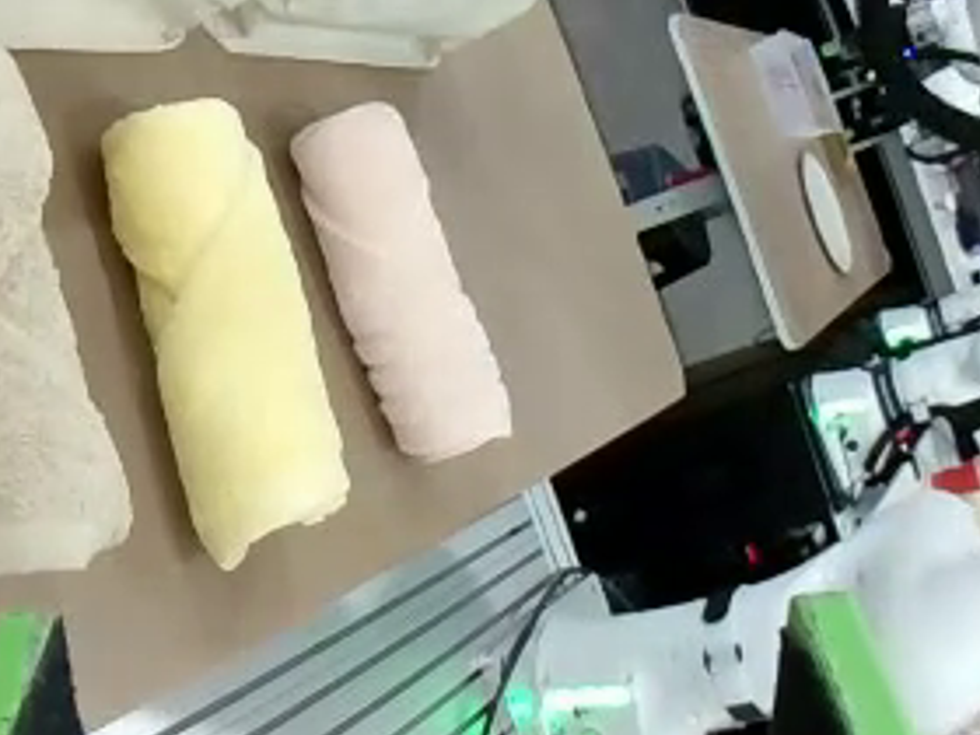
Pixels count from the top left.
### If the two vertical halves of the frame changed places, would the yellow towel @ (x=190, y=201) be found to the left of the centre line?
no

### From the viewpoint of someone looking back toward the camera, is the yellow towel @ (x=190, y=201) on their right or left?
right

